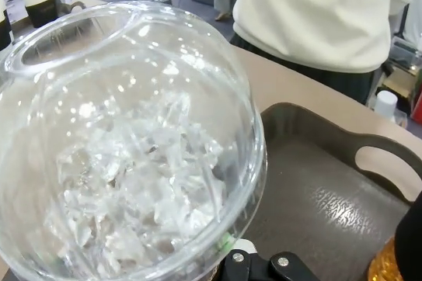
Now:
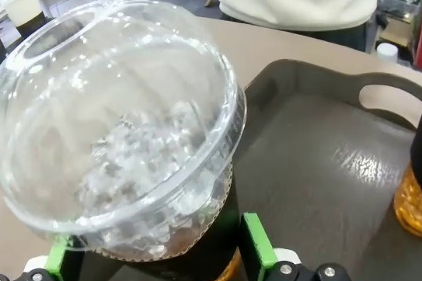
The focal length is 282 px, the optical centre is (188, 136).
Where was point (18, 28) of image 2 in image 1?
[27, 8]
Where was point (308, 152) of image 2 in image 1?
[295, 205]
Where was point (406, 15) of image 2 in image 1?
[413, 67]
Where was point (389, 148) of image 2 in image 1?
[375, 214]
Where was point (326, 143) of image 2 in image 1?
[314, 199]
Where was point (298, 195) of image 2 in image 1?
[276, 247]
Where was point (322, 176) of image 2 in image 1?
[303, 232]
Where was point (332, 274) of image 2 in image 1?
on the gripper
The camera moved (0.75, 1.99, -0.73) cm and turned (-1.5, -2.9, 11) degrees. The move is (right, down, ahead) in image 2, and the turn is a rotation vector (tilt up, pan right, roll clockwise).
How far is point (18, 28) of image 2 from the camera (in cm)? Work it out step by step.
Match in image 1: (27, 8)
Lens distortion: too large to triangulate
Depth by eye ≈ 53.0 cm
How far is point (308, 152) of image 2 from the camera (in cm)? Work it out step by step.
Match in image 1: (295, 205)
Lens distortion: too large to triangulate
Depth by eye ≈ 23.3 cm
